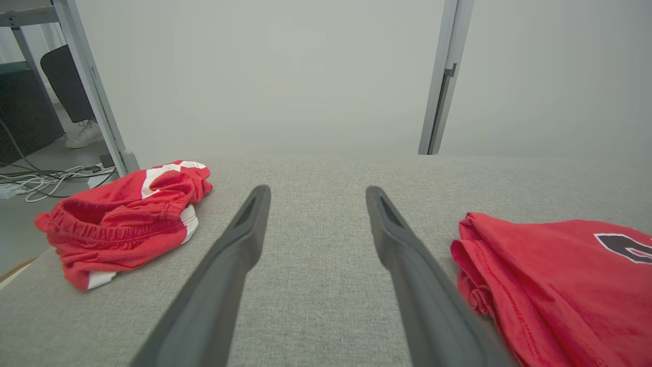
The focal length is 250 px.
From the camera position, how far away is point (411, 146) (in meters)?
0.775

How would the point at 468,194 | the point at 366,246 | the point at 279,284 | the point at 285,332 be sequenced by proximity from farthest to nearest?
the point at 468,194
the point at 366,246
the point at 279,284
the point at 285,332

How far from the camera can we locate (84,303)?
0.694 feet

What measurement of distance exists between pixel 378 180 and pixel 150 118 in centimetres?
78.9

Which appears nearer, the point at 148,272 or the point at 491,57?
the point at 148,272

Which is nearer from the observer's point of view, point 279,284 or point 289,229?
point 279,284

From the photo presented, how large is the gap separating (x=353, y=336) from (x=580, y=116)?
0.935 meters

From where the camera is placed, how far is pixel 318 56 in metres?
0.668

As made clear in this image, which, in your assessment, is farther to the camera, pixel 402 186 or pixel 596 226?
pixel 402 186

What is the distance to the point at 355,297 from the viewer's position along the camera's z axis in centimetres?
21.1

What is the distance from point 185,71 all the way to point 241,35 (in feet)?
0.662

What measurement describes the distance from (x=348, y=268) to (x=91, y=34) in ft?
3.129

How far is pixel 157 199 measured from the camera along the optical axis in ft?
0.920

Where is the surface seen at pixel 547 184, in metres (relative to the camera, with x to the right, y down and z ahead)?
(0.332, 0.012, 0.360)

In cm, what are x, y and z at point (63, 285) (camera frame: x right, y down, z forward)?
(-25.7, 10.7, 23.0)

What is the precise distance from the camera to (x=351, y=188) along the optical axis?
35.7cm

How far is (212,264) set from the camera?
0.067 metres

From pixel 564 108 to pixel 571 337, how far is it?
81.7 cm

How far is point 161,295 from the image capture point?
217mm

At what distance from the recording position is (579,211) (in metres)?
0.298

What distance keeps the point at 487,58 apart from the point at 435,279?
78.1cm

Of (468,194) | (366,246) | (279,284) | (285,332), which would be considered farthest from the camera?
(468,194)

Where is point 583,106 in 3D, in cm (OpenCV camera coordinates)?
(74.4, -20.3, 67.9)
